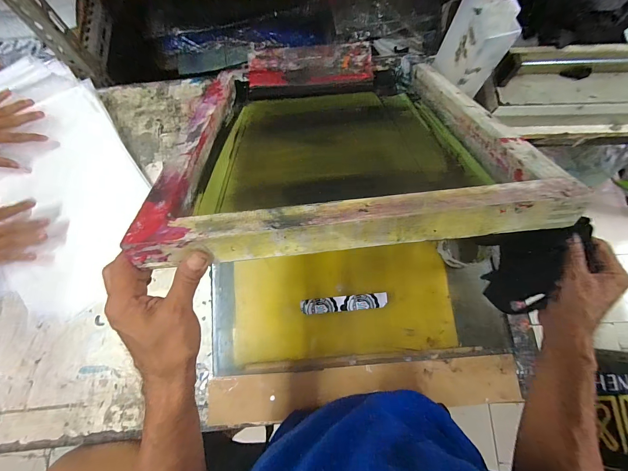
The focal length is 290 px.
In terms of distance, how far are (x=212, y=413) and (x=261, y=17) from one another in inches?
36.31

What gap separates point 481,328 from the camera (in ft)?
1.742

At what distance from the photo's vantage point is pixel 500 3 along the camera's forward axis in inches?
16.57

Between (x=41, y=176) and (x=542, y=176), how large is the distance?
0.821 m

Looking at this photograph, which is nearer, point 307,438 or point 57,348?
point 307,438

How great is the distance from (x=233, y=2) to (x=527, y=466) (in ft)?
3.492

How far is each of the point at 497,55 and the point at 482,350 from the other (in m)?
0.493

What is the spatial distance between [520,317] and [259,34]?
0.914m

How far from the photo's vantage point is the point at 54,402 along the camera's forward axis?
0.502 metres

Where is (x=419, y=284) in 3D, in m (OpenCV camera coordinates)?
(0.214, 0.100, 0.587)

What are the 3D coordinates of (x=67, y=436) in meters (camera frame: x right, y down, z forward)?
(-0.411, 0.334, 0.482)

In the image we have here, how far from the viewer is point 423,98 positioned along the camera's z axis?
504 millimetres

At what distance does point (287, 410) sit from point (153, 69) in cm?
93.8

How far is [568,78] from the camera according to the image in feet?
2.052

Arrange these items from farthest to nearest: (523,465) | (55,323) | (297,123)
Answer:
(55,323) → (297,123) → (523,465)

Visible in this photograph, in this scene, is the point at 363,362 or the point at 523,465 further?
the point at 363,362

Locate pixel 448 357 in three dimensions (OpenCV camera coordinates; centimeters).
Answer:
(23.5, 21.3, 50.6)

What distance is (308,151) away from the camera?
0.421 meters

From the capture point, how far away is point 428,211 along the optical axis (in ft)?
0.815

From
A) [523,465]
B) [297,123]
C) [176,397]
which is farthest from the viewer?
[297,123]

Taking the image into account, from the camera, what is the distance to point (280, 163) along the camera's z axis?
0.400 metres

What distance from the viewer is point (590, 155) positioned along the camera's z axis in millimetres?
1100

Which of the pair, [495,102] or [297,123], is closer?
[297,123]
